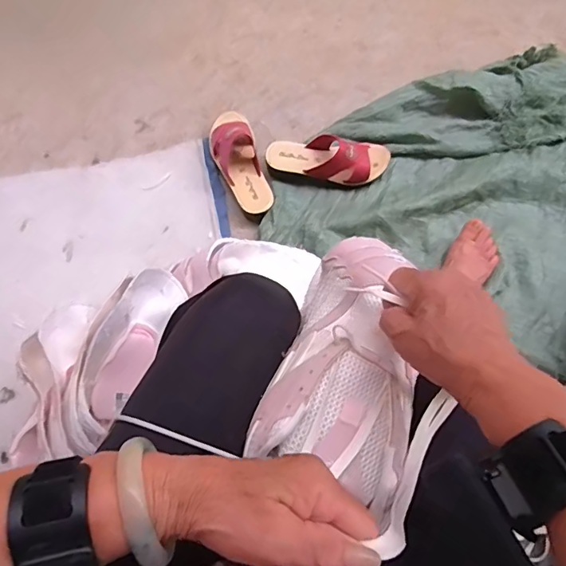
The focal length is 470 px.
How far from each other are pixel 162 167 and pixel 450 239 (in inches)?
21.62

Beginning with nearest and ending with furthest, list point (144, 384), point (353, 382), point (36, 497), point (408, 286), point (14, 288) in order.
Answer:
point (36, 497), point (408, 286), point (353, 382), point (144, 384), point (14, 288)

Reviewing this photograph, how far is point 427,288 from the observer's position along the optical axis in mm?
302

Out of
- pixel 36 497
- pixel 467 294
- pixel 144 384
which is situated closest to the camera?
pixel 36 497

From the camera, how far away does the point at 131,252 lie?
80.2cm

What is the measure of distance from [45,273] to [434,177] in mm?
722

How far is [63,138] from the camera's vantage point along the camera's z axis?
911 mm

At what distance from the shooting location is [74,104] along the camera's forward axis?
93.5 centimetres

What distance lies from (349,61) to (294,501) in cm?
95.5

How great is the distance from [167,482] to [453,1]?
1.161 metres

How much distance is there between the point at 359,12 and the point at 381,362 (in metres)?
0.925

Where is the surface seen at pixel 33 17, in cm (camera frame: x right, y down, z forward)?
(-55.3, -59.0, 104.3)

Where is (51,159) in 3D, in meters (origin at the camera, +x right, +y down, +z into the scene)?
(-0.441, -0.235, 0.895)

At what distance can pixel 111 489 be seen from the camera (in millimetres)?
235

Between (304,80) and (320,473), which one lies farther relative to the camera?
(304,80)

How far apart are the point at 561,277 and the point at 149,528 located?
0.825 m

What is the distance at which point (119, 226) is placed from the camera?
2.714 feet

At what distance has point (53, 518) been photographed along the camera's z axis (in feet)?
0.738

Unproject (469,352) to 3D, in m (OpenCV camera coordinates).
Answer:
(0.108, 0.040, 0.273)

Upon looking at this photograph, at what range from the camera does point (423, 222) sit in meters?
0.845

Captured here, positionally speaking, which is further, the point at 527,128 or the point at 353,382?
the point at 527,128

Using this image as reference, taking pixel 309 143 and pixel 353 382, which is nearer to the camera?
pixel 353 382

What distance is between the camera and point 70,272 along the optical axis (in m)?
0.813
